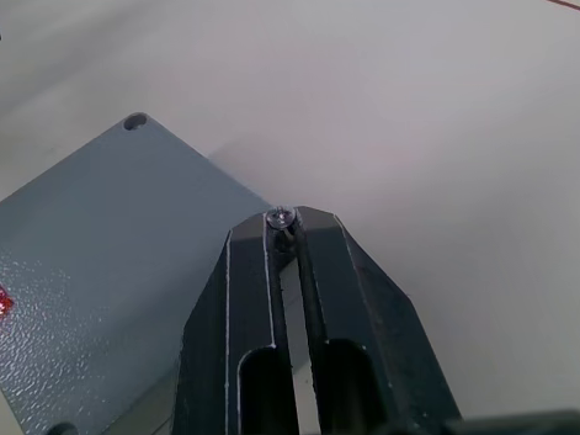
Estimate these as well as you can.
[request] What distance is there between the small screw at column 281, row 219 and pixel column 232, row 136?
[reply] 0.113 m.
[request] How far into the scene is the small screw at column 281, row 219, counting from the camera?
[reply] 0.106 m.
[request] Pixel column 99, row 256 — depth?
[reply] 0.116 m.
